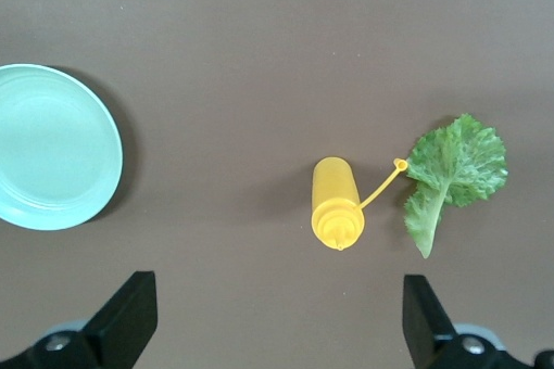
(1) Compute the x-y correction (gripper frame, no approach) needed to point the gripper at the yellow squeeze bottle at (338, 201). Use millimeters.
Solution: Move 37 millimeters to the right and 28 millimeters down.
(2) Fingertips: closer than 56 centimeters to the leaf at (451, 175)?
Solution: yep
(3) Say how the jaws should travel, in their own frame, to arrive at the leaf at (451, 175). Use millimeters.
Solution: The TCP reaches the leaf at (451, 175) after a tool-frame translation of 178 millimeters to the right, 30 millimeters down and 324 millimeters forward.
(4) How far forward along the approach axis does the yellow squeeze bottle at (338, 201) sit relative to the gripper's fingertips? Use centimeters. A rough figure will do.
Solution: Still 21 centimeters.
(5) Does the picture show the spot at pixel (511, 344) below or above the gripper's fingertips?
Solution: In the picture, the spot at pixel (511, 344) is below the gripper's fingertips.
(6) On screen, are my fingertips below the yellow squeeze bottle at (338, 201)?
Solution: Yep.
